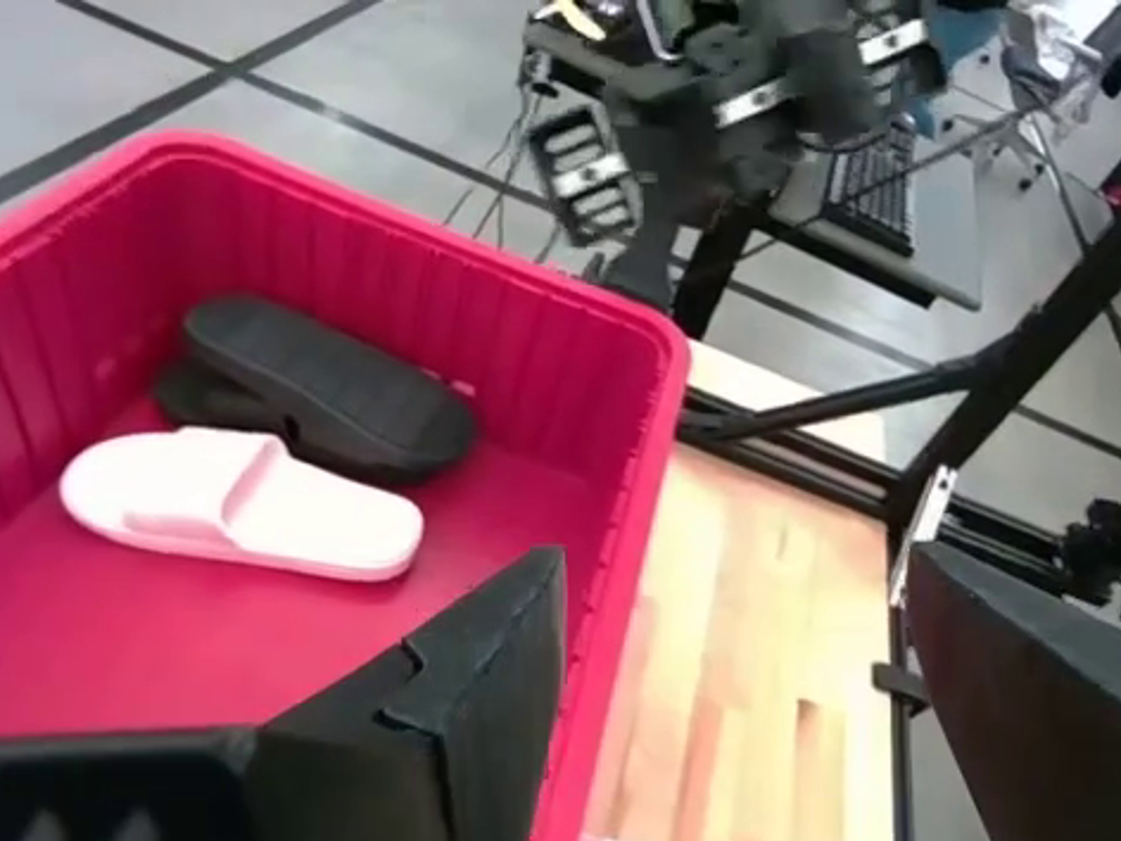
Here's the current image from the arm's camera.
<question>How far is the black slide from me, looking through this camera, in cm? Number only.</question>
<answer>59.6</answer>
<question>the black slide how wide
Measure in cm. Number only.</question>
<answer>10.7</answer>
